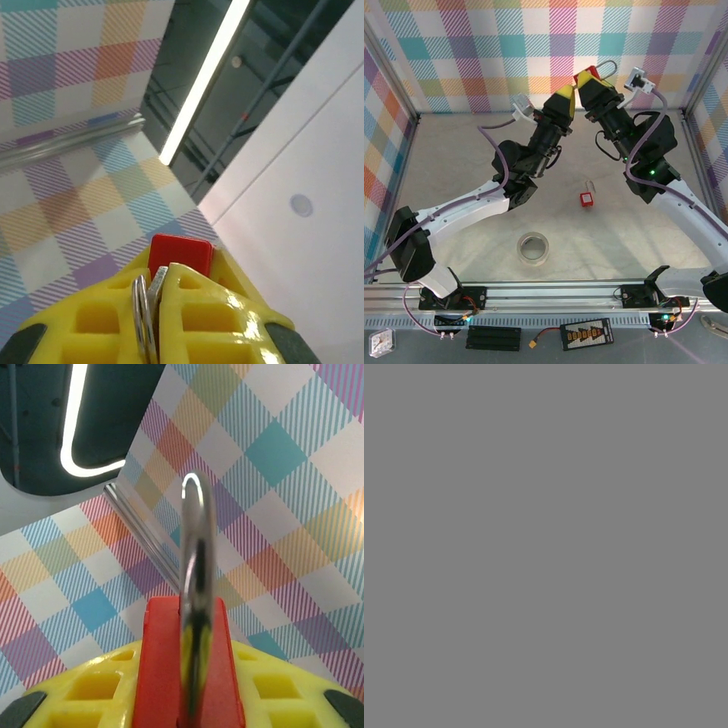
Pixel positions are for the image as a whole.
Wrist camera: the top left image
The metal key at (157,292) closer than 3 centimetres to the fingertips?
yes
